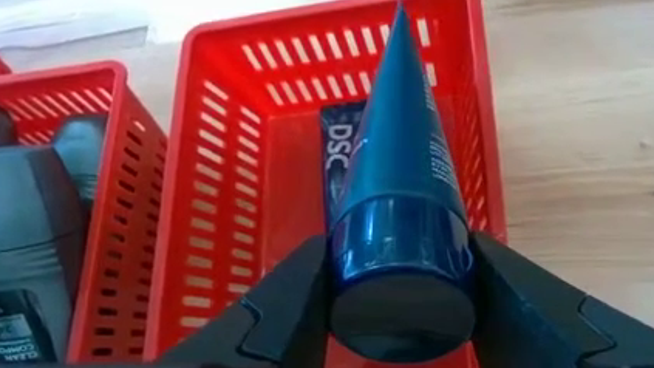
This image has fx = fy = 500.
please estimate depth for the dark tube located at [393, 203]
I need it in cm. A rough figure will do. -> 9 cm
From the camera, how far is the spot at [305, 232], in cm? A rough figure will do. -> 22 cm
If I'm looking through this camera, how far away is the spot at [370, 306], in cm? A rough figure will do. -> 9 cm
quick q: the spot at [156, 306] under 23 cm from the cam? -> yes
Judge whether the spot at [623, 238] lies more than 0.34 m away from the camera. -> no
